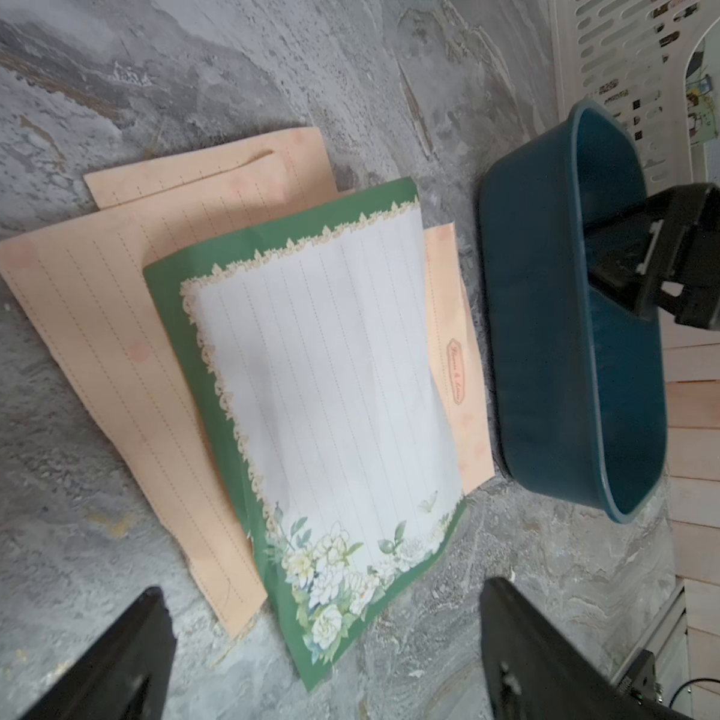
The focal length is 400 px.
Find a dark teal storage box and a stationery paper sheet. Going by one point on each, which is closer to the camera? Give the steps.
Dark teal storage box: pixel (578, 378), depth: about 22.0 cm
Stationery paper sheet: pixel (302, 348), depth: about 14.8 cm
Depths: 14.8 < 22.0
Closer to the camera: stationery paper sheet
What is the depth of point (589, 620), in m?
0.37
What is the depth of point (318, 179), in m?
0.18
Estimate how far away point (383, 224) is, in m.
0.16
